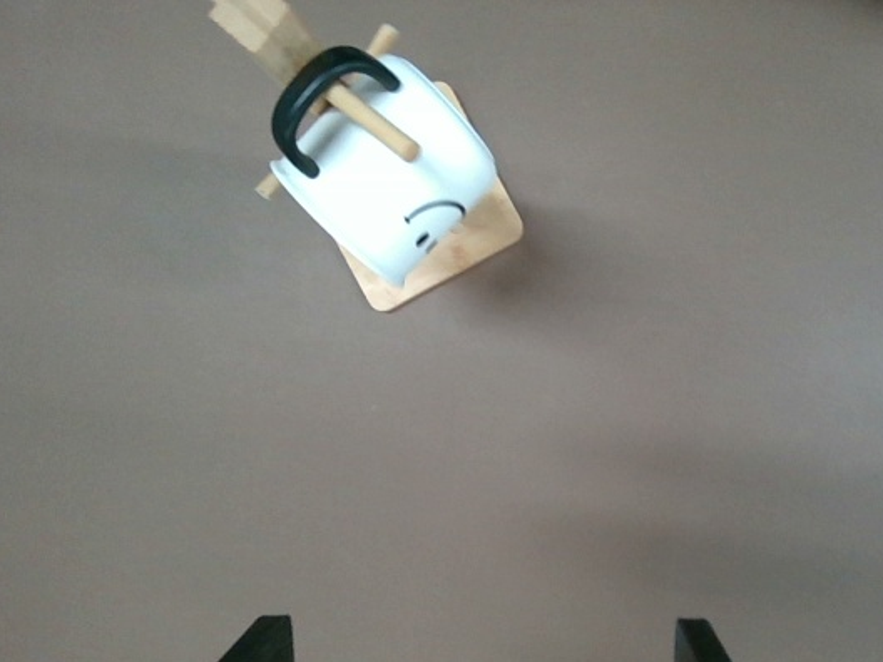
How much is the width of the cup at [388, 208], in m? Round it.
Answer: Best guess: 0.10m.
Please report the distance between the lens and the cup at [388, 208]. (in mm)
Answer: I'd estimate 315mm.
